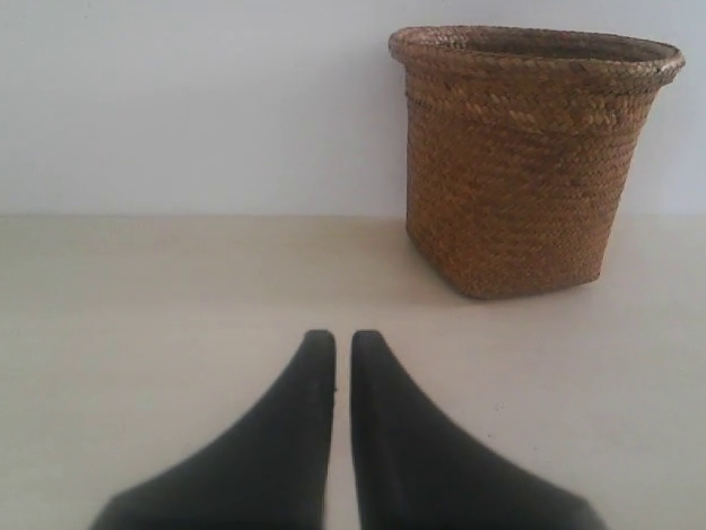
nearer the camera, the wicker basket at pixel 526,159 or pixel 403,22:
The wicker basket at pixel 526,159.
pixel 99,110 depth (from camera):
613 mm.
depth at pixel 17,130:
615 mm.
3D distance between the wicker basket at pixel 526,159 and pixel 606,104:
71 mm.
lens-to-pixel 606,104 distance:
434 mm.
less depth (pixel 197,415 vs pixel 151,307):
Pixel 197,415.
